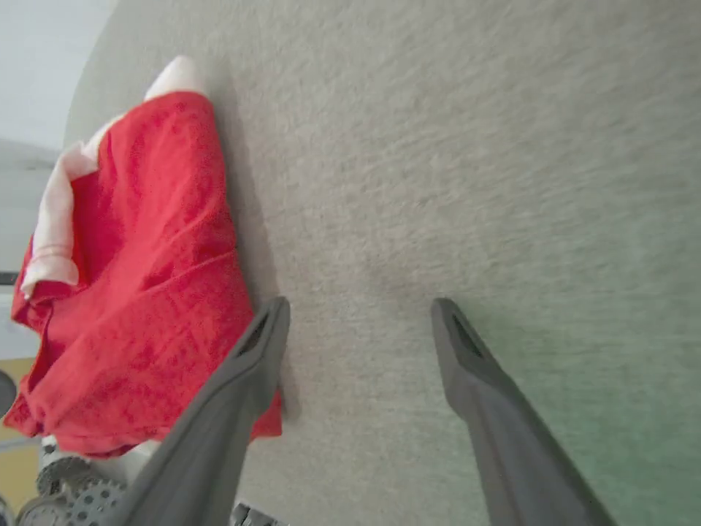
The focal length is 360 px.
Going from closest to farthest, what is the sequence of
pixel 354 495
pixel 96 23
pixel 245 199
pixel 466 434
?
1. pixel 466 434
2. pixel 354 495
3. pixel 245 199
4. pixel 96 23

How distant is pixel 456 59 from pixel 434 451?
0.11 m

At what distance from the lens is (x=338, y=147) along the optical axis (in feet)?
0.40

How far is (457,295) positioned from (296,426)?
0.09m

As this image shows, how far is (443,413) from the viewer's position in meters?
0.10

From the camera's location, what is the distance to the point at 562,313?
0.08 meters

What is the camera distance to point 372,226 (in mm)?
115

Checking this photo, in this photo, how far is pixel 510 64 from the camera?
85mm

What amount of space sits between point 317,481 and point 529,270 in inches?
4.52

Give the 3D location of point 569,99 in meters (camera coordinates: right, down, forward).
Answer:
(0.049, -0.036, 0.078)

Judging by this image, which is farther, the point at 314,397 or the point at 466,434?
the point at 314,397

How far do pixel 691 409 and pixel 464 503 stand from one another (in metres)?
0.06

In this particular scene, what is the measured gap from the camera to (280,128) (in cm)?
14.1

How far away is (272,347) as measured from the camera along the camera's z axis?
89mm

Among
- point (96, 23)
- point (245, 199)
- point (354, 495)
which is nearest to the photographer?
point (354, 495)

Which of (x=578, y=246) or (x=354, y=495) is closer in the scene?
(x=578, y=246)

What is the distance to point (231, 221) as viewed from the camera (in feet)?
0.55

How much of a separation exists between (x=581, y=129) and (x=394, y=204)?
1.99 inches

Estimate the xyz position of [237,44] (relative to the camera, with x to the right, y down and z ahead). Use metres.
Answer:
(-0.051, -0.098, 0.162)

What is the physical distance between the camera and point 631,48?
0.229ft

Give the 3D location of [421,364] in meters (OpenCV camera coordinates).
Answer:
(0.021, 0.030, 0.107)

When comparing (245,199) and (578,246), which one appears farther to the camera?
(245,199)
